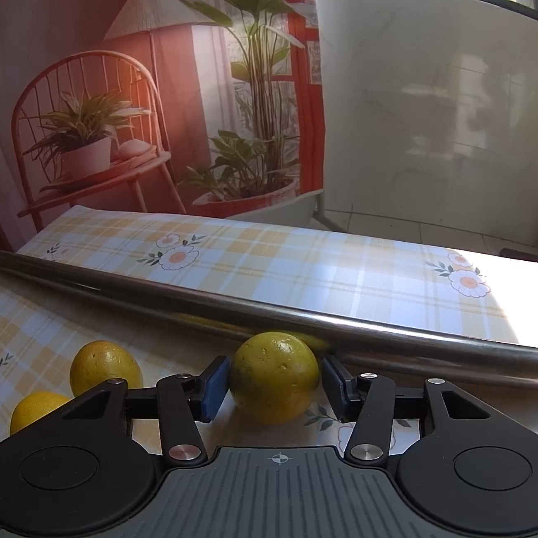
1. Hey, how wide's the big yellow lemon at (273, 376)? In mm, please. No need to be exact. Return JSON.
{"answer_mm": 37}
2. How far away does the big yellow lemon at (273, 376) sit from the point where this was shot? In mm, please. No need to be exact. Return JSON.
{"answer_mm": 121}
